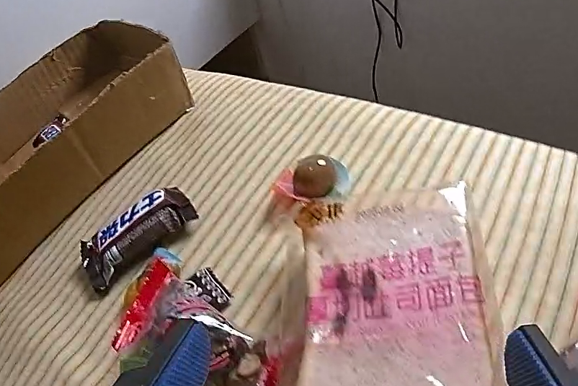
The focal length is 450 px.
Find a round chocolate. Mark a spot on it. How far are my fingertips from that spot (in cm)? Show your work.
Where the fingertips would meet: at (357, 332), depth ~ 12.9 cm
Round chocolate: at (313, 179), depth ~ 25.8 cm
Forward = object depth - fingertip depth = 25.8 - 12.9 = 12.9 cm
Right of the fingertips ~ -2.5 cm
Down from the fingertips ~ -5.4 cm
Distance = sqrt(forward**2 + right**2 + down**2) = sqrt(12.9**2 + (-2.5)**2 + (-5.4)**2) = 14.2 cm
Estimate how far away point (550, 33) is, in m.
0.49
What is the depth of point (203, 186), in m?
0.28
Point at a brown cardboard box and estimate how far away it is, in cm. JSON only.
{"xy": [117, 81], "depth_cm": 26.8}
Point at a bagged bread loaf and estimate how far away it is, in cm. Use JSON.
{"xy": [401, 361], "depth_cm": 16.2}
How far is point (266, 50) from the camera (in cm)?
75.9
